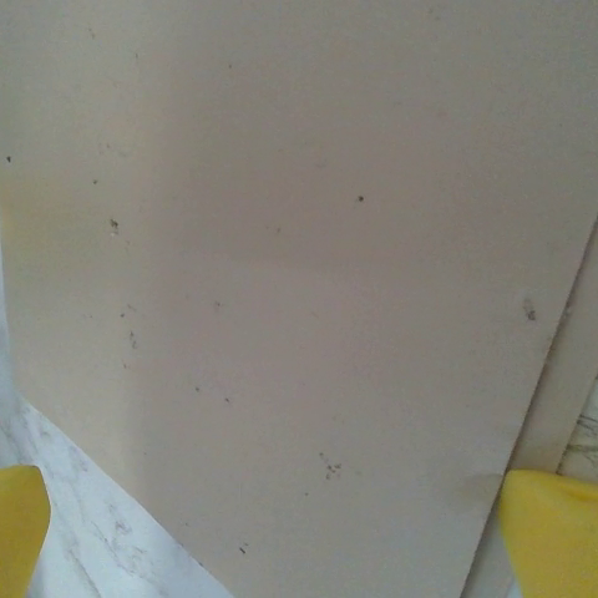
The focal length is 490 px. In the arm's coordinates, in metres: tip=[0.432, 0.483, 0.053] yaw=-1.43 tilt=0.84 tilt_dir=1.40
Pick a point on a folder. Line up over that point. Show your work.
Folder: at (298, 274)
Going straight down, the gripper lands at: (373, 439)
Error right in the image ≈ -0.021 m
Error up in the image ≈ 0.036 m
Image right, in the arm's axes = (cos(yaw), sin(yaw)) = (cos(-1.43), sin(-1.43)) = (0.140, -0.990)
Image up, in the arm's axes = (-sin(yaw), cos(yaw)) = (0.990, 0.140)
Move = error right * image right + error up * image up = -0.021 * (0.140, -0.990) + 0.036 * (0.990, 0.140) = (0.033, 0.026) m
Goal = tip + move = (0.432, 0.483) + (0.033, 0.026) = (0.465, 0.509) m
Length of the move = sqrt(0.033^2 + 0.026^2) = 0.042 m
Lined up already (within 0.02 m)? 0.042 >= 0.02, so no
